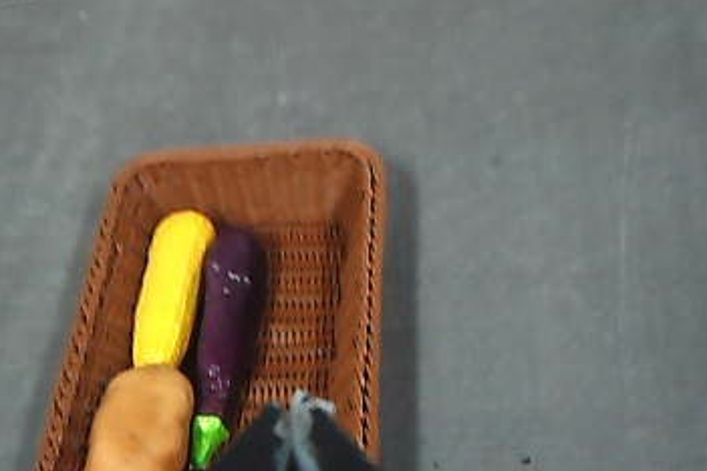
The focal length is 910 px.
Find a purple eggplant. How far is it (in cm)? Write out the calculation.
Location: (228, 331)
Endpoints: (199, 346), (255, 351)
Size in the image = √((255 − 199)² + (351 − 346)²) = 56 px
True size ≈ 3.7 cm
Distance from the camera = focal length × true size ÷ size in the image = 910 × 3.7 ÷ 56 = 60.1 cm
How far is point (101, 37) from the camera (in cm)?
84.2
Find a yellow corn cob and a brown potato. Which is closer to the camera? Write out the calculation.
Yellow corn cob: pixel (170, 284), depth ≈ 58.9 cm
Brown potato: pixel (137, 443), depth ≈ 50.8 cm
Depths: 50.8 < 58.9
Answer: brown potato
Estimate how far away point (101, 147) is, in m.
0.749
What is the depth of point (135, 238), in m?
0.628
